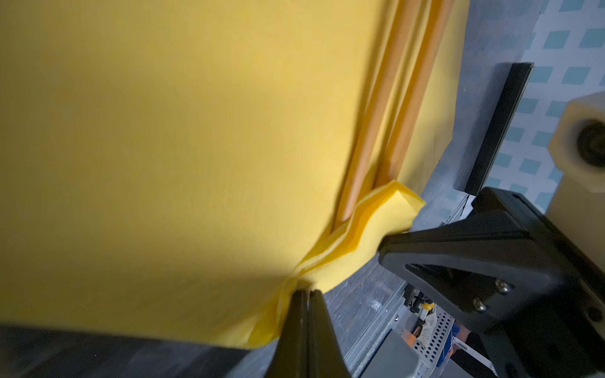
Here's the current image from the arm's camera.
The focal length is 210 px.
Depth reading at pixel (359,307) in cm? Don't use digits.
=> Eighteen centimetres
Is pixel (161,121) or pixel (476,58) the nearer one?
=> Pixel (161,121)
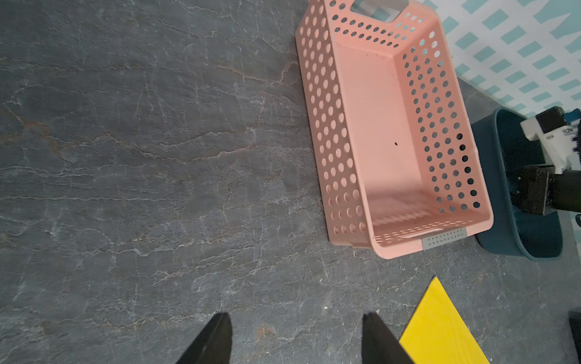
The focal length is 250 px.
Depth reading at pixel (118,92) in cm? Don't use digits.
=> Twenty-four centimetres
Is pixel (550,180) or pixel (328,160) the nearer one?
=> Pixel (328,160)
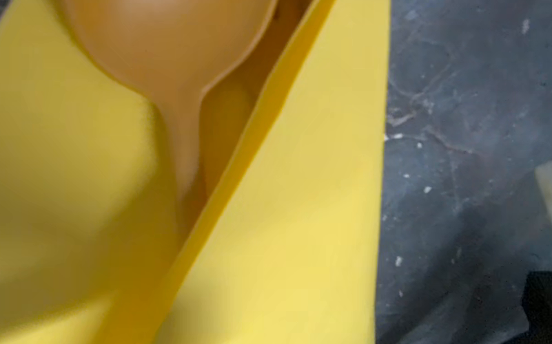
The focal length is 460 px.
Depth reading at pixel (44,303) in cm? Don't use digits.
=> Ten centimetres
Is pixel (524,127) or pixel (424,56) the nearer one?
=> Pixel (424,56)
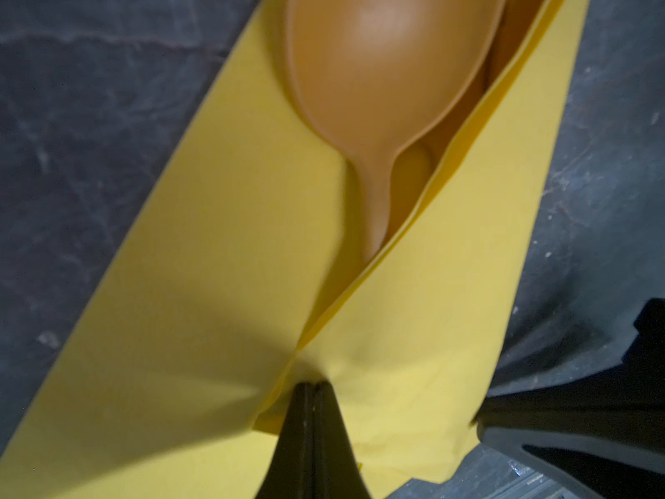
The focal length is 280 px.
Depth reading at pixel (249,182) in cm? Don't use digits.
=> Six centimetres
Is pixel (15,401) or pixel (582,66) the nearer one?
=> Pixel (15,401)
